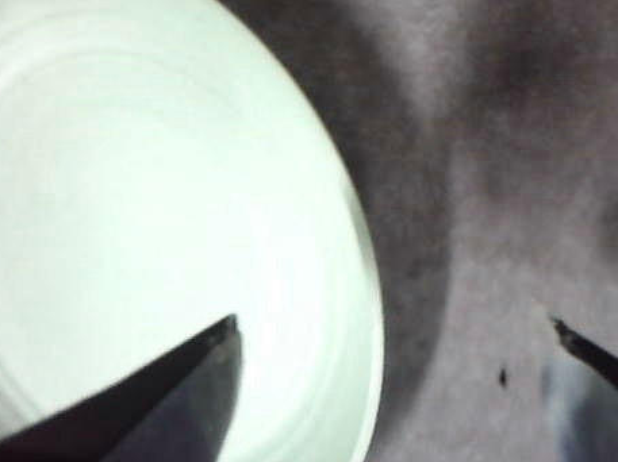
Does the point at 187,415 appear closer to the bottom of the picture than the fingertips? yes
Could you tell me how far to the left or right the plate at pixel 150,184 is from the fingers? 0.076 m left
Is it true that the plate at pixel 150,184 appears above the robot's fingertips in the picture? yes
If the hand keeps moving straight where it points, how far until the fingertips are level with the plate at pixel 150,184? about 0.069 m
